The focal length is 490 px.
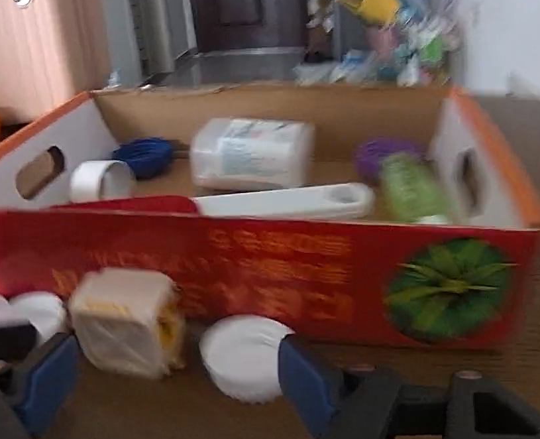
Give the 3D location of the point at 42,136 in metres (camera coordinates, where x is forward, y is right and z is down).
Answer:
(0.347, -0.173, -0.065)

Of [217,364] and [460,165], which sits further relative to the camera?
[460,165]

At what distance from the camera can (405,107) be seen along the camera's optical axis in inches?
15.16

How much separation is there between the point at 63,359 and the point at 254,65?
167.65 inches

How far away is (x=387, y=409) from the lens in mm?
80

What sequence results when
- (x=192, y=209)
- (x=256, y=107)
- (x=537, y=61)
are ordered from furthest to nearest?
(x=537, y=61) → (x=256, y=107) → (x=192, y=209)

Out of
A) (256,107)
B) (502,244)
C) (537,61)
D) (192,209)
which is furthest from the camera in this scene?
(537,61)

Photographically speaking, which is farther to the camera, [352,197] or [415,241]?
[352,197]

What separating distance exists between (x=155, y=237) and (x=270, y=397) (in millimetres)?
86

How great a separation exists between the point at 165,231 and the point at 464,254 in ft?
0.421

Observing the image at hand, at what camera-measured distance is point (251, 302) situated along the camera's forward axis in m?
0.225

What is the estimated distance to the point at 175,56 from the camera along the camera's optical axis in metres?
4.256

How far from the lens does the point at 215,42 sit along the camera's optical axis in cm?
459.1

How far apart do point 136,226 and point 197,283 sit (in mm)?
38

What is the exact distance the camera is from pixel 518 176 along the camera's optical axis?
8.82 inches

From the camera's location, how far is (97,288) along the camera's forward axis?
8.34 inches

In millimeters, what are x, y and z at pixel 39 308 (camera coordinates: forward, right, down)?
(233, -119, 47)

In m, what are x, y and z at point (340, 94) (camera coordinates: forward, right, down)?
(0.389, 0.059, -0.100)

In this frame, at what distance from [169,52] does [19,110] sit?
3.629 meters

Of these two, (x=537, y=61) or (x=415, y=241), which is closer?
(x=415, y=241)

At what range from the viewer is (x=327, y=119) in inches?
15.74

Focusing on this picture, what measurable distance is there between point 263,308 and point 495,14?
5.357 feet

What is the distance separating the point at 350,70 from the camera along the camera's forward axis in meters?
2.675
